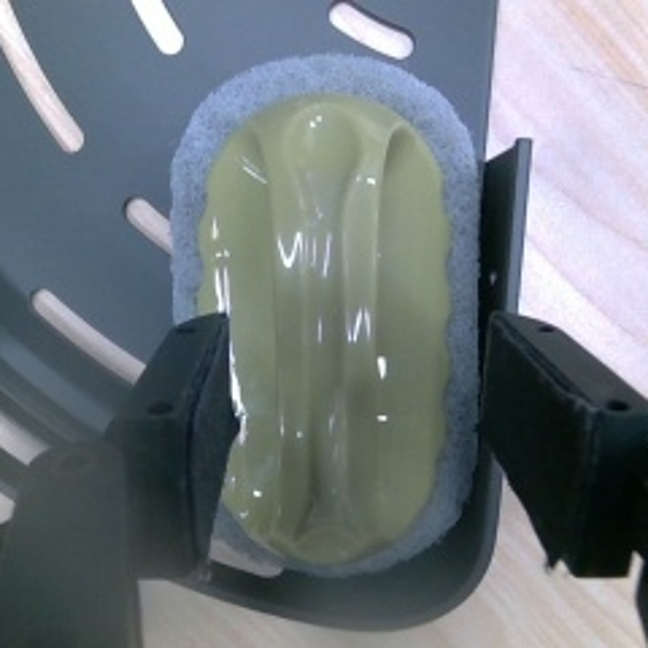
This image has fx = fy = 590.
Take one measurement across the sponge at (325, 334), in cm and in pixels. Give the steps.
Real size ≈ 12.6 cm
Endpoints: (325, 55), (325, 573)
Apparent size = 573 − 55 = 518 px
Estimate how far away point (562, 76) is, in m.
0.17
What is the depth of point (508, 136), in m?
0.17
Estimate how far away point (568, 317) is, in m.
0.18
